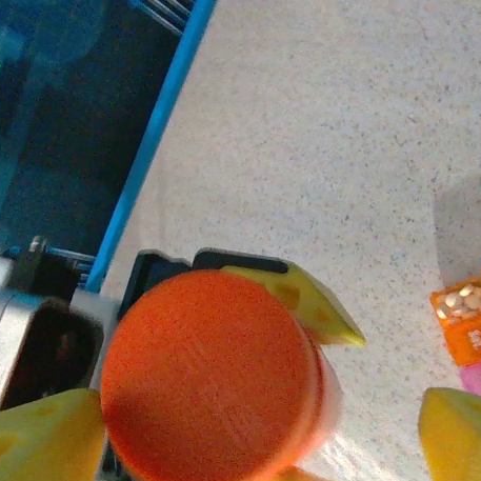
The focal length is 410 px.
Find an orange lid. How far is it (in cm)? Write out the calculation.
Location: (213, 374)
Opposite edges: (101, 399), (316, 359)
Size in the image = sqrt((316 - 101)**2 + (399 - 359)**2) = 219 px
Real size ~ 4.8 cm
Depth = focal length * real size / size in the image = 410 * 4.8 / 219 = 9.0 cm
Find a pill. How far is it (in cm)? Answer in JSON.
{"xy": [472, 300], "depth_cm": 29.6}
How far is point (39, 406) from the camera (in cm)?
8.0
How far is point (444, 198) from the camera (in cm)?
34.0
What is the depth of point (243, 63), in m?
0.56
